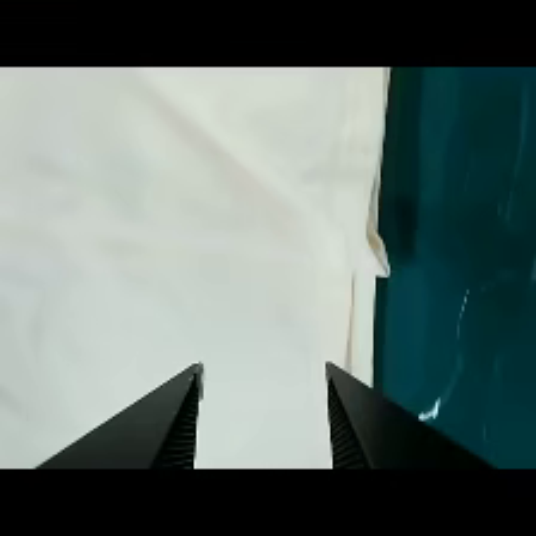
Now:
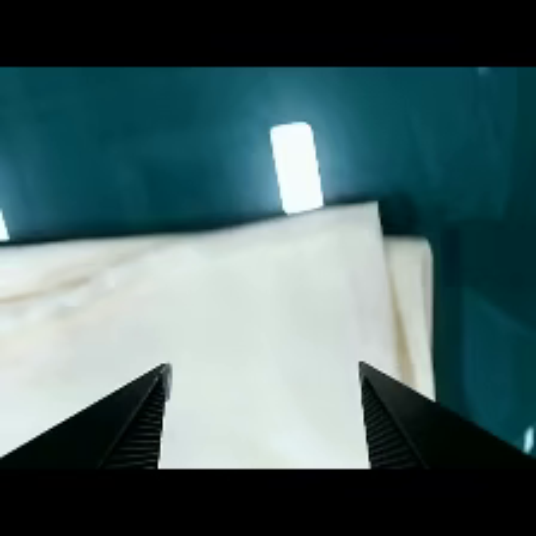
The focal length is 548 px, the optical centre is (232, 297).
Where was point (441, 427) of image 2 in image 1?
on the gripper
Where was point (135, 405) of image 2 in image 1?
on the gripper
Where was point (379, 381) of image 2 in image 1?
on the gripper
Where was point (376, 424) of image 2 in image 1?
on the gripper
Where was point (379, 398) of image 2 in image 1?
on the gripper
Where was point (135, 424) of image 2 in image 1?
on the gripper
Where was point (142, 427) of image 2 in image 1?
on the gripper
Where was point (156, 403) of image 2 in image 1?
on the gripper
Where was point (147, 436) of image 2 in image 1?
on the gripper
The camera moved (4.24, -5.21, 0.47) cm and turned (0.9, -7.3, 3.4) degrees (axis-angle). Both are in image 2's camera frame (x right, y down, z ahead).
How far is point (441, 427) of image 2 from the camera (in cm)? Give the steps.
Match in image 1: it moves with the camera, so can't triangulate
Depth by eye ≈ 12.3 cm
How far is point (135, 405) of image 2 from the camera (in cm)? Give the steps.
Match in image 1: it moves with the camera, so can't triangulate
Depth by eye ≈ 13.6 cm
